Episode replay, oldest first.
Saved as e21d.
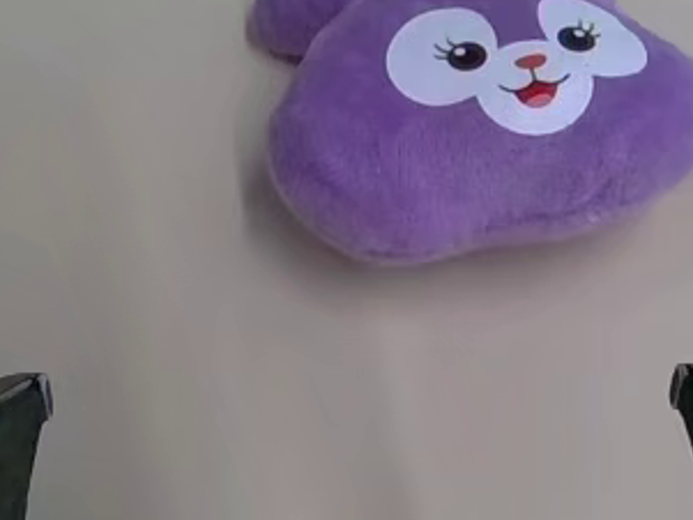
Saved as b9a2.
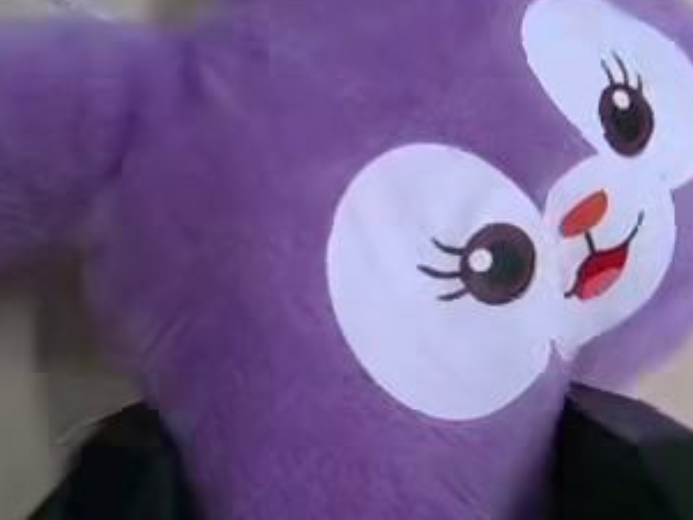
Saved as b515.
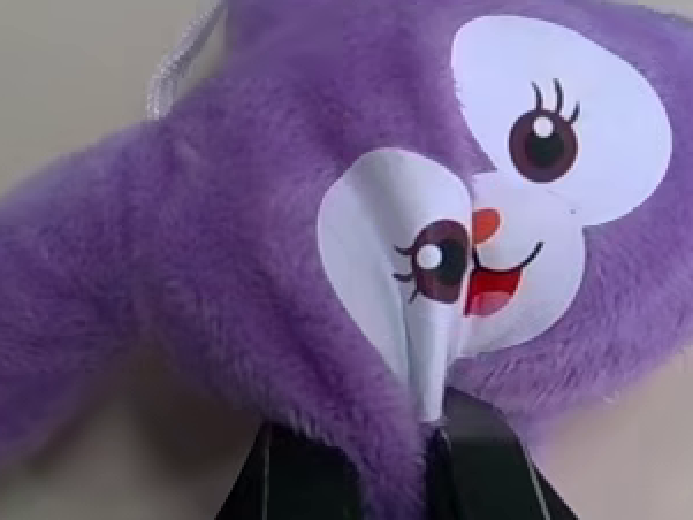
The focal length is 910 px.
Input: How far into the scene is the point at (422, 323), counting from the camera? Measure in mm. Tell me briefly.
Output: 83 mm from the camera.
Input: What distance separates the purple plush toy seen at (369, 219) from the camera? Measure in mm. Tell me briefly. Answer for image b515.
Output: Close to 87 mm.
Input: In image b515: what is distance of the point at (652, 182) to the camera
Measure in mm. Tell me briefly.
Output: Its depth is about 106 mm.
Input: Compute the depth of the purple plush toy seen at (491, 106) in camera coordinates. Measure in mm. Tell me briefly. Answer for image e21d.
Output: The purple plush toy seen at (491, 106) sits about 196 mm away.
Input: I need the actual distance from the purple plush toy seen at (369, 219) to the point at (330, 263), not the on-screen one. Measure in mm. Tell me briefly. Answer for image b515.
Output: 6 mm or so.
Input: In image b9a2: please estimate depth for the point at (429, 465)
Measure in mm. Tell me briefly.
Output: Approximately 86 mm.
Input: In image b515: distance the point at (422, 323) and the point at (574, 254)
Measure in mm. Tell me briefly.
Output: The distance is about 27 mm.
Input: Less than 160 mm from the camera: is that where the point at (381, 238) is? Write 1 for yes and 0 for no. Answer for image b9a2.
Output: 1
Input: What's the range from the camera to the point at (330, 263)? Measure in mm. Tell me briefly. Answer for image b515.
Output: Close to 85 mm.
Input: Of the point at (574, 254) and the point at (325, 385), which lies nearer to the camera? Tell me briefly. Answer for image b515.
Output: The point at (325, 385) is nearer the lens.
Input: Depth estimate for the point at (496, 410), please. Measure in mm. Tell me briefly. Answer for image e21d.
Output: Depth: 206 mm.
